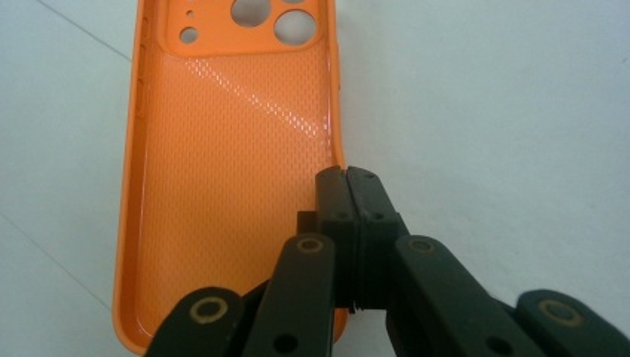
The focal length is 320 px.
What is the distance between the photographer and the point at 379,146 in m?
0.135

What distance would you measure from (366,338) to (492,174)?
81 mm

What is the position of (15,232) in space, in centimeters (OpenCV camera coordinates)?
(-13.6, 2.5, 14.6)

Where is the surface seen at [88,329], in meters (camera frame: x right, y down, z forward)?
(-0.095, 0.063, 0.134)

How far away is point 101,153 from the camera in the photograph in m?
0.149

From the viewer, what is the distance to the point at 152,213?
0.119 meters

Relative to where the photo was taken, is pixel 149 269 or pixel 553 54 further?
pixel 553 54

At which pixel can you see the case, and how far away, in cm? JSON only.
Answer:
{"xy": [229, 171], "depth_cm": 12.0}

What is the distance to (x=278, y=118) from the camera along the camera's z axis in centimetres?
12.2

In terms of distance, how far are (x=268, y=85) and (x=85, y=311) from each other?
122mm

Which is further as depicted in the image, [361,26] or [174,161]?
[361,26]

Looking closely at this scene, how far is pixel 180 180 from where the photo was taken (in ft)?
0.398

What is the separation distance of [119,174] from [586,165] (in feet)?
0.642

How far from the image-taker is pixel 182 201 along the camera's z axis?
0.119 metres

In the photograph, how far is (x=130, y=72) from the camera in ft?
0.511

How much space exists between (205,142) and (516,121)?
0.410ft

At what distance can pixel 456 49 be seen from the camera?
0.140 metres

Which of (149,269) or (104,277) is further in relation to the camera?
(104,277)
